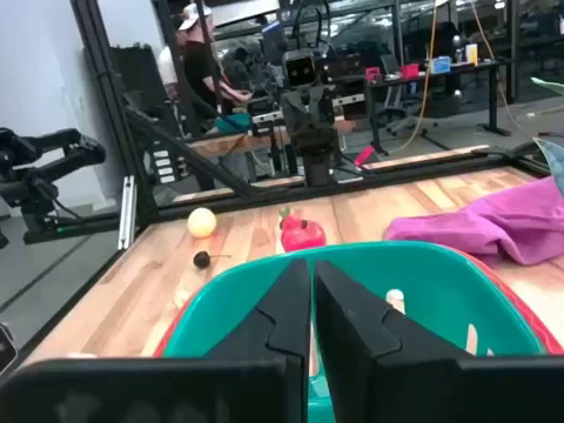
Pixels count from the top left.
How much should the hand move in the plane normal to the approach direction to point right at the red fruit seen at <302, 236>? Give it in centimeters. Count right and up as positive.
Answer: (1.3, -14.5)
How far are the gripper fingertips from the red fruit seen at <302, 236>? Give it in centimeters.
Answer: 37.7
